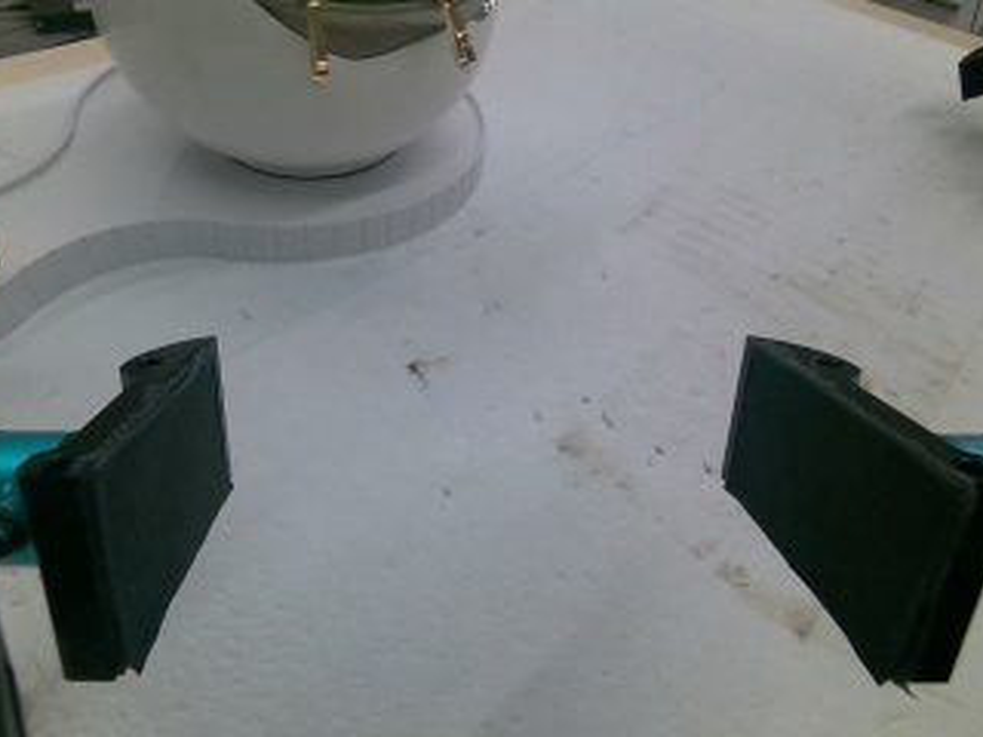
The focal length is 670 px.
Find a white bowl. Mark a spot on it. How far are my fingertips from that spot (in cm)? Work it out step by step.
Where the fingertips would meet: at (474, 412), depth ≈ 11.4 cm
White bowl: at (213, 59), depth ≈ 19.0 cm
Ahead = object depth - fingertip depth = 19.0 - 11.4 = 7.6 cm
Right of the fingertips ≈ -6.8 cm
Down from the fingertips ≈ -9.6 cm
Straight-line distance = sqrt(ahead^2 + right^2 + down^2) = sqrt(7.6^2 + (-6.8)^2 + (-9.6)^2) = 14.0 cm
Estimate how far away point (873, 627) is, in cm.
7.6
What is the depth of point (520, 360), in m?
0.208
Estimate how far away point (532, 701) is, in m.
0.139
